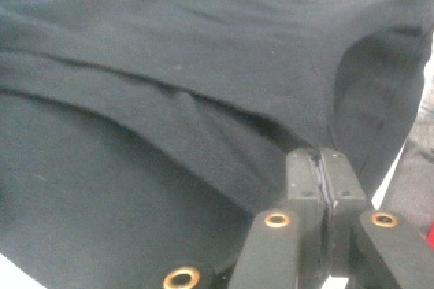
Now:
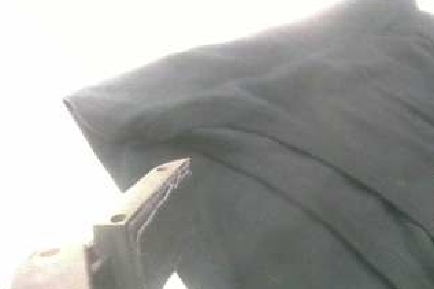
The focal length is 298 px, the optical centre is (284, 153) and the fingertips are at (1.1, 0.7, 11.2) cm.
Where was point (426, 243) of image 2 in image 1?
[187, 103]
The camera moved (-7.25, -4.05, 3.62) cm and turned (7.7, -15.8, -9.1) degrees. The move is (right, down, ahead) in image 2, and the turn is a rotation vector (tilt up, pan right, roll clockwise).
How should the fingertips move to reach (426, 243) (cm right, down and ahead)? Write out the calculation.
Same point in image 1: (187, 103)
Lens distortion: small
Corrected for the turn = (187, 103) rotated by (-7.7, 15.8, 9.1) degrees = (278, 137)
Parallax in x = 278 − 426 = -148 px
Pixels from centre = 278 − 284 = -6 px
Depth = (focal length × move right − pixels from centre × move ahead) ÷ parallax = (298 × (-7.25) − (-6) × 3.62) ÷ (-148) = (-2160.5 − (-21.72)) ÷ (-148) = -2138.78 ÷ (-148) = 14.5 cm
Right of the camera = (x − centre x) × depth ÷ focal length = (426 − 284) × 14.5 ÷ 298 = 6.9 cm
Down from the camera = (y − centre y) × depth ÷ focal length = (243 − 153) × 14.5 ÷ 298 = 4.4 cm
From the fingertips = (right, down, depth) − fingertips = (6.9, 4.4, 14.5) − (1.1, 0.7, 11.2) = (5.8, 3.7, 3.3) cm
Between the fingers? no
